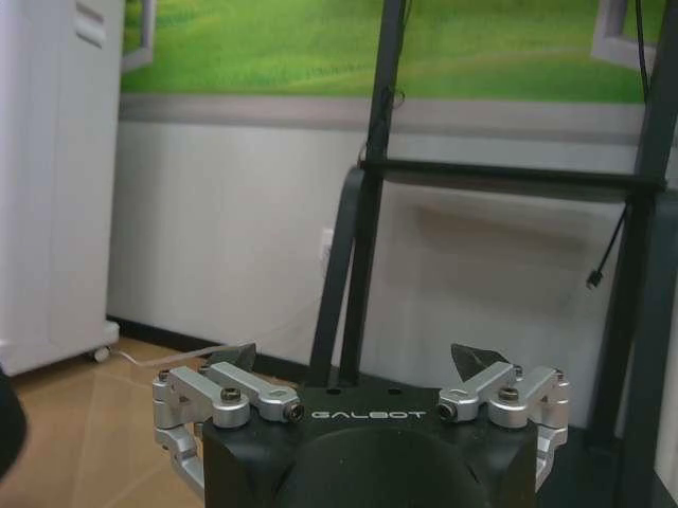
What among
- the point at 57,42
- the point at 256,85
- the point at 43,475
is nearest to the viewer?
the point at 43,475

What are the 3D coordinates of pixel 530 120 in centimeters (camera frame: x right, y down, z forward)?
(44.0, -30.8, 92.0)

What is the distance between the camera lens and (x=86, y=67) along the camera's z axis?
3.089 feet

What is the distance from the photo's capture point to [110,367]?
1.112 meters

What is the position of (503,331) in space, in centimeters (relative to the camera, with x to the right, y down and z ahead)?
(40.1, 17.5, 97.1)

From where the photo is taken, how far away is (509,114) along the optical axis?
93.4 cm

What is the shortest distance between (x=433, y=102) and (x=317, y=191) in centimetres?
36.2

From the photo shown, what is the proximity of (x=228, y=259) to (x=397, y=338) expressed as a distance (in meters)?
0.530

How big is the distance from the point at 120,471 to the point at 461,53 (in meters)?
1.107

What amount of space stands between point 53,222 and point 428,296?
0.887 m

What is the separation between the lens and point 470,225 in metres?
0.978

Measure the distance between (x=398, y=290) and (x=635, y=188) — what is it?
0.549m

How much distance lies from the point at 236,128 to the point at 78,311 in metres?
0.631

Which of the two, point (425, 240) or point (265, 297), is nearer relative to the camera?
point (425, 240)

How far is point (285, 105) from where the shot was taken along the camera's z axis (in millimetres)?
1109

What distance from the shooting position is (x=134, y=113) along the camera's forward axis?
1274 mm

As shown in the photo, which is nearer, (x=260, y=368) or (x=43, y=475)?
(x=43, y=475)

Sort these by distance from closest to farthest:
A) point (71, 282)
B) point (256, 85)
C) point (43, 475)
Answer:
point (43, 475)
point (71, 282)
point (256, 85)

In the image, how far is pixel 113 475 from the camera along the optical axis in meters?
0.703

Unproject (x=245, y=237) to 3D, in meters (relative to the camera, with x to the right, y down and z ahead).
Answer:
(-0.251, -0.057, 1.179)

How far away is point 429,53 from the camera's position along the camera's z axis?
981 millimetres

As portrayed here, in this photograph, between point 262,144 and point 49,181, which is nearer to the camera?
point 49,181

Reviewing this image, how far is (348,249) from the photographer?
2.615 ft
